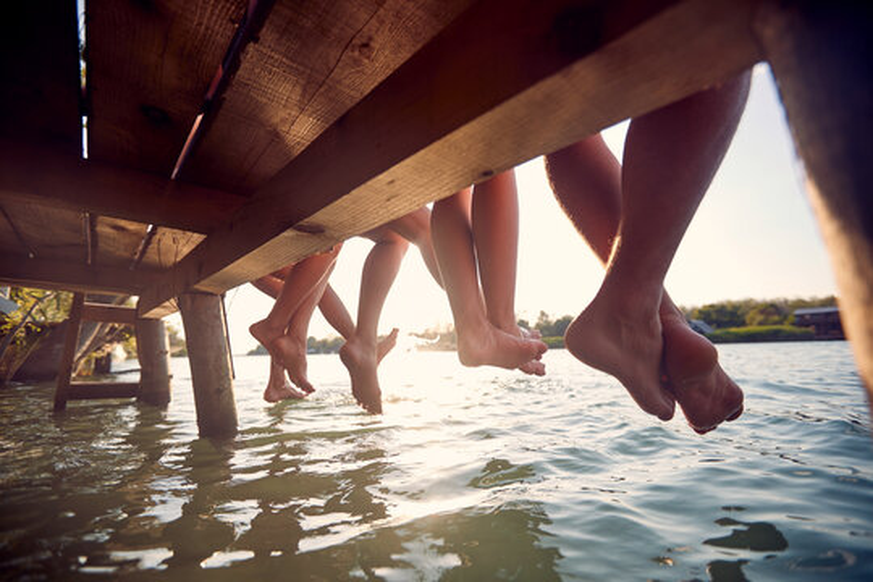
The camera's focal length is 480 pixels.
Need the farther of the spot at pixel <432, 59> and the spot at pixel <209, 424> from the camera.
spot at pixel <209, 424>
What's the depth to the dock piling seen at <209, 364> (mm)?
1993
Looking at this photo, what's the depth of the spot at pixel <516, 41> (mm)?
758
